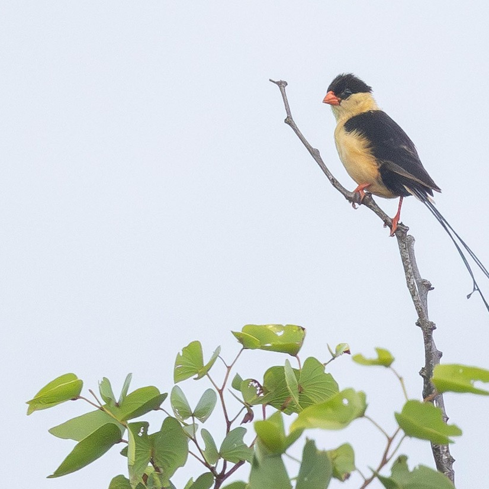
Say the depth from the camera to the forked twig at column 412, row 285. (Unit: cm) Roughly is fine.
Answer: I'd estimate 123 centimeters.
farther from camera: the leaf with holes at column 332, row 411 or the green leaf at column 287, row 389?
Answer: The green leaf is farther.
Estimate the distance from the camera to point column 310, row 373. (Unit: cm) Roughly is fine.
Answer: Somewhere near 109 centimeters.
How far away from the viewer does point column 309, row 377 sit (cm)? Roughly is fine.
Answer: Point column 309, row 377 sits about 109 centimeters away.
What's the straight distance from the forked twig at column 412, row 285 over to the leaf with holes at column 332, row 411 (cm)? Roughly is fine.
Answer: Around 37 centimeters.
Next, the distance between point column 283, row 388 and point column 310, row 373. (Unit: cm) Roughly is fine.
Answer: Straight line: 3 centimeters.
